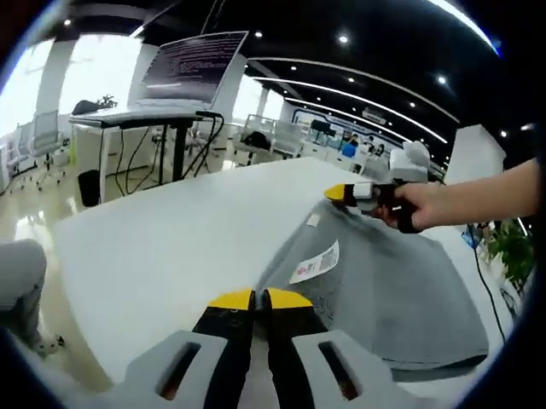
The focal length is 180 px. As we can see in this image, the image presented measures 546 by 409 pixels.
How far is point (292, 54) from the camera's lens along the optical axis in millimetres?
3034

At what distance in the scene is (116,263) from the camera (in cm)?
11.2

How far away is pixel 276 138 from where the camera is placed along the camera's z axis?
9.240 ft

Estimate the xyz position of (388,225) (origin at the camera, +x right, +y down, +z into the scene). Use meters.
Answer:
(0.194, 0.028, 0.243)

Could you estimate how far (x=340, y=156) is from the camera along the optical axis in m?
2.591

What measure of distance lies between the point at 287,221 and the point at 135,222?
20.0 cm

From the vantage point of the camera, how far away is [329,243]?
0.227m

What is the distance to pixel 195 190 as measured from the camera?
275 mm

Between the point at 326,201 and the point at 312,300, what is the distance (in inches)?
10.55

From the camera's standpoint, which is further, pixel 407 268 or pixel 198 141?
pixel 198 141

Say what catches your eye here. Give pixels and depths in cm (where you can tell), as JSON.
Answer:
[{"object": "grey towel", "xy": [383, 281], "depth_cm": 17.2}, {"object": "open screen", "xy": [192, 64], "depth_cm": 33.9}, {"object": "white table", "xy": [171, 246], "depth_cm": 15.6}, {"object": "plant", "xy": [512, 246]}, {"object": "white label", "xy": [316, 262], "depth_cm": 15.6}]

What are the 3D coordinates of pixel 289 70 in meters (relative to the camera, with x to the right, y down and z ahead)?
(0.639, -4.001, 4.129)

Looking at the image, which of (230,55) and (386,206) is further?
(230,55)

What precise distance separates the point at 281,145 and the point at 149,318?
9.750 feet

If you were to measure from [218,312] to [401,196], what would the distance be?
0.270 metres

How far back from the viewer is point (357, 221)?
0.316 meters

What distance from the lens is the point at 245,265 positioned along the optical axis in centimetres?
16.2

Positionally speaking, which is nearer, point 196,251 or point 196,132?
point 196,251
